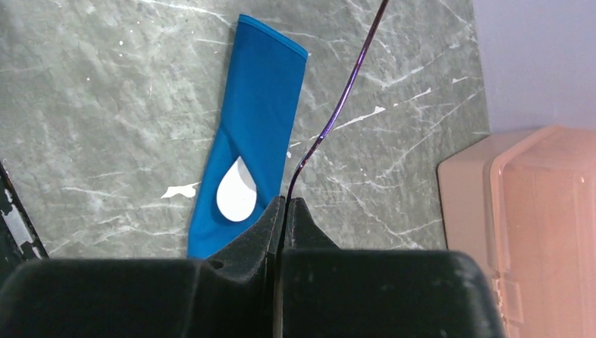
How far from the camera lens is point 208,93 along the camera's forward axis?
349 millimetres

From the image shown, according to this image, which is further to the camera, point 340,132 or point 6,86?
point 340,132

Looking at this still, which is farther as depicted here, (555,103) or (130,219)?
(555,103)

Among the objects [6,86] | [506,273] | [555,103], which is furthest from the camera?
[555,103]

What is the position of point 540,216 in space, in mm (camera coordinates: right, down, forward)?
(320, 63, 427)

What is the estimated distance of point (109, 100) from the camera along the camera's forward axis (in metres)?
0.30

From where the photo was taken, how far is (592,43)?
47.1 cm

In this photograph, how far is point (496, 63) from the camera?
590 millimetres

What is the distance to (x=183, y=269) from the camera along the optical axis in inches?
1.32

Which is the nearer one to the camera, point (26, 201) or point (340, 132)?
point (26, 201)

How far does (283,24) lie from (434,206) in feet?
1.27

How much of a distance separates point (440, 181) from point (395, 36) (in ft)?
0.81

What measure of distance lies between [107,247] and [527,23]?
0.68 m

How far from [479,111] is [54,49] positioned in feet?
2.13

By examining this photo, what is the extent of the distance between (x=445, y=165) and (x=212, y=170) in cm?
38.8

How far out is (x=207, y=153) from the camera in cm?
35.3

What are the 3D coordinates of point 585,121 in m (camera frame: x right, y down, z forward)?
(0.458, -0.075, 0.511)

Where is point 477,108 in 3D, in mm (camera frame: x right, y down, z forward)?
(340, -115, 613)

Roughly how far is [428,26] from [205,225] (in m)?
0.46

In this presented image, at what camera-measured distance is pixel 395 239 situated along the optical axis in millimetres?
518

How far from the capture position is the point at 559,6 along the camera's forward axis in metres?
0.49

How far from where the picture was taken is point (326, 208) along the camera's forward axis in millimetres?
442

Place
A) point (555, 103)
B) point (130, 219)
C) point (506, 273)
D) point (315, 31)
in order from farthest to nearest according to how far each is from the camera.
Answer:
point (555, 103), point (506, 273), point (315, 31), point (130, 219)
